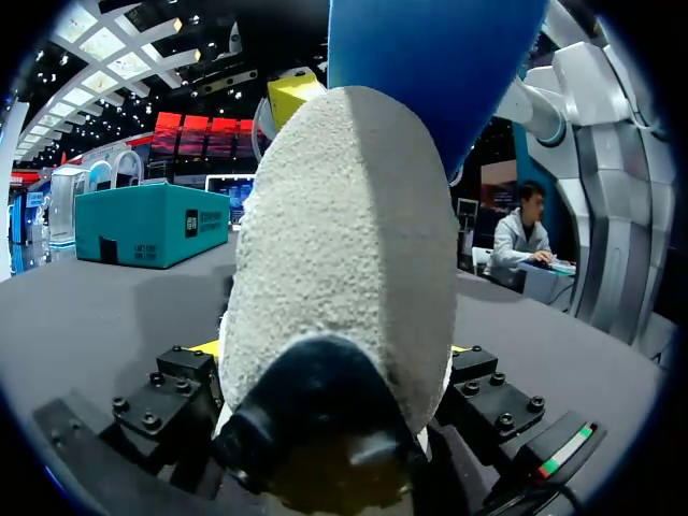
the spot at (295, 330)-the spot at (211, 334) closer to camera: The spot at (295, 330)
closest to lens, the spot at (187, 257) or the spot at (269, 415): The spot at (269, 415)
